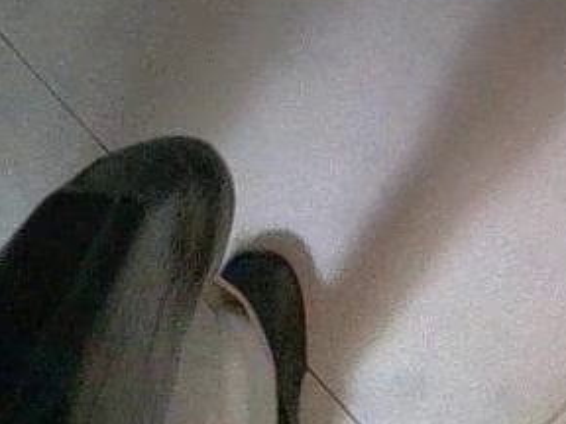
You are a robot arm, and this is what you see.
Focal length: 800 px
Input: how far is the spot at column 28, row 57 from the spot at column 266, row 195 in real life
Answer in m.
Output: Straight line: 0.214 m.
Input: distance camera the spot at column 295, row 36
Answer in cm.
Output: Roughly 61.4 cm.
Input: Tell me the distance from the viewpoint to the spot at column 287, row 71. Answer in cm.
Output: Roughly 61.9 cm from the viewpoint.
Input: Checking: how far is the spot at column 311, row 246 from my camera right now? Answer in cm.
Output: Maybe 63.7 cm.
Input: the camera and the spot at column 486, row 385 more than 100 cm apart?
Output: No
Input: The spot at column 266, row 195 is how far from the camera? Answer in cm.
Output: It's roughly 63.9 cm from the lens.
